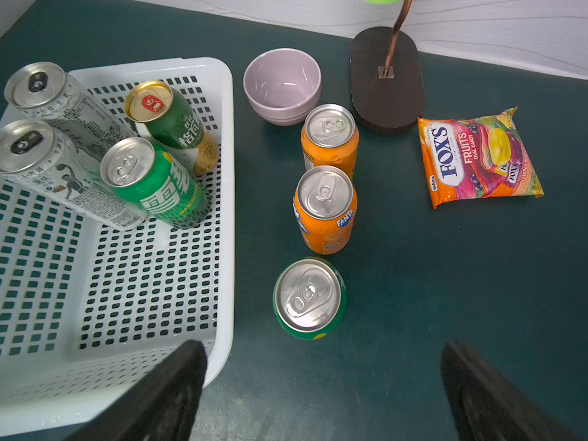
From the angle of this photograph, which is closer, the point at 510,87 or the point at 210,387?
the point at 210,387

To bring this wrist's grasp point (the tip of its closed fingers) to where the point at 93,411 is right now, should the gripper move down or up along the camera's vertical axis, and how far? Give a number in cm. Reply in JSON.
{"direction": "down", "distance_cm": 8.7}

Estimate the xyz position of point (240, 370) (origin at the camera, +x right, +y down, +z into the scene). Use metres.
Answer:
(-0.062, 0.166, 0.305)

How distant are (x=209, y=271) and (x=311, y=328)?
0.187m

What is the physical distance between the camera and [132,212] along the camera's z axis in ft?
1.149

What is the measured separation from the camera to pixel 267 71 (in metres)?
0.408

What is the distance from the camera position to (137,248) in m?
0.371

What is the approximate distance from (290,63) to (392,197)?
0.261 meters

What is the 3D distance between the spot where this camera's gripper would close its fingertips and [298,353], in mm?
232

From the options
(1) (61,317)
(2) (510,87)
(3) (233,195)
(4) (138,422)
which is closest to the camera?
(4) (138,422)

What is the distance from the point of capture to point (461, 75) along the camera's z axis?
43.0 cm

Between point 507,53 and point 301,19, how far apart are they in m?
0.397

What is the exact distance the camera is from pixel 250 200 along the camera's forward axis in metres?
0.382

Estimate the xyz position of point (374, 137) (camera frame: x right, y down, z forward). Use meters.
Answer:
(0.136, -0.129, 0.400)

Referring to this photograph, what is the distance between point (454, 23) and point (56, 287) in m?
0.704

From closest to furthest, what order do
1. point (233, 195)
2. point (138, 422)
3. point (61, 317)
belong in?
point (138, 422)
point (233, 195)
point (61, 317)

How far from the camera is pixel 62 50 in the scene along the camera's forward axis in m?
0.539

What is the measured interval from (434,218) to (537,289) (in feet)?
0.497

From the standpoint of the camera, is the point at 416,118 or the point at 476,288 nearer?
the point at 476,288

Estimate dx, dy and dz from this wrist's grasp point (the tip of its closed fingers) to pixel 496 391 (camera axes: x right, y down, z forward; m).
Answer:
(0.046, -0.005, -0.032)

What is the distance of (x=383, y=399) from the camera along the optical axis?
27.8 centimetres

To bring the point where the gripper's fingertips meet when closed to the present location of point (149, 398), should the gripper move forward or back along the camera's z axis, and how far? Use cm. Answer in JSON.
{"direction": "back", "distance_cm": 2.2}

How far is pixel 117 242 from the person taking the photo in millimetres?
372

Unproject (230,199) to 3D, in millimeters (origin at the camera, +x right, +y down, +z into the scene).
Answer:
(-64, -21, 261)

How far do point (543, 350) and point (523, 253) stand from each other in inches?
4.48

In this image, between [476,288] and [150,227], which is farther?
[150,227]

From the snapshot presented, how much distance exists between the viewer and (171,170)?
0.938 ft
